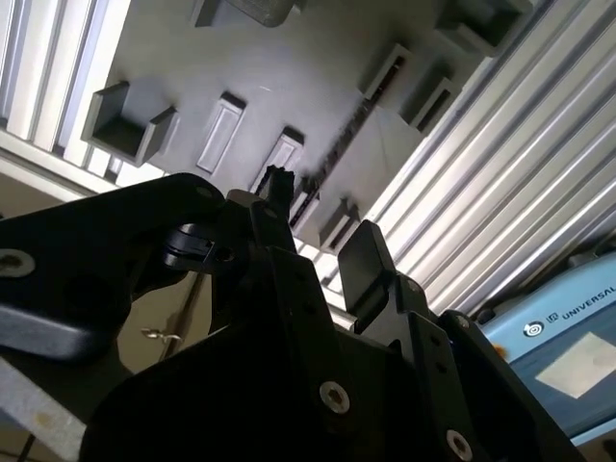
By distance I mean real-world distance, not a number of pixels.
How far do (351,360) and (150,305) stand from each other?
0.478 m

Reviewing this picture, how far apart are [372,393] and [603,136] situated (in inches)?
11.97

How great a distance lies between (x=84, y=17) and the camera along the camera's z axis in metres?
0.238

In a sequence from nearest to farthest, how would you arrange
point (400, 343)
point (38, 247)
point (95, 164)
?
point (38, 247) < point (400, 343) < point (95, 164)

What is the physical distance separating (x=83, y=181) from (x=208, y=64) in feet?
0.460

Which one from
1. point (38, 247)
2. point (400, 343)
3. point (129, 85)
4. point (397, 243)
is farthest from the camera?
point (397, 243)

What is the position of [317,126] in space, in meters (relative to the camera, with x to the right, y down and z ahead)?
(0.007, -0.072, 0.266)

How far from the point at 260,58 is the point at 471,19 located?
132 mm

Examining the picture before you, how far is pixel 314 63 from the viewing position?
0.804 ft

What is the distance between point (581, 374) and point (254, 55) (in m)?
0.408

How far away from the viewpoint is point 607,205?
306 millimetres

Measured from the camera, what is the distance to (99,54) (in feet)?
0.815

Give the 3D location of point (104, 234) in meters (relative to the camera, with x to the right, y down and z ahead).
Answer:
(-0.041, 0.001, 0.076)

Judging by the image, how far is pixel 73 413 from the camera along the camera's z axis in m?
0.056

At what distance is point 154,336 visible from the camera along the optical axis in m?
0.489

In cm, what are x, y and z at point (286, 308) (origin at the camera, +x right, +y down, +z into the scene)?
(-0.4, 1.6, 7.7)

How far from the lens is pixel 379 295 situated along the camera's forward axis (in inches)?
4.62

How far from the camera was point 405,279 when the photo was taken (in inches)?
4.61

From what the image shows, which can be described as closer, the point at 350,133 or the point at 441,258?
the point at 350,133

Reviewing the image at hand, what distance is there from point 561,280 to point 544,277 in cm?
3.9

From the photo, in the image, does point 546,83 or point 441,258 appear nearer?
point 546,83

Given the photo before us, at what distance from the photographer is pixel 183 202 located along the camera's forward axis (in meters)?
0.093

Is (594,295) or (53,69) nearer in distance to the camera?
(53,69)
